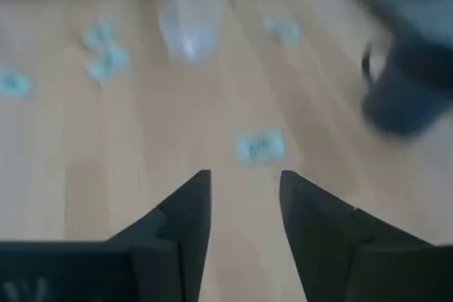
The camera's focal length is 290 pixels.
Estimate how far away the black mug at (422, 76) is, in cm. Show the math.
True size ≈ 11.2 cm
Opposite edges: (422, 37), (424, 130)
Size in the image = √((424 − 422)² + (130 − 37)²) = 93 px
Distance = focal length × true size ÷ size in the image = 290 × 11.2 ÷ 93 = 34.9 cm
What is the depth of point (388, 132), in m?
0.370
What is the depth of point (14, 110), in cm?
38.4
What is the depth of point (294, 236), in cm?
8.8
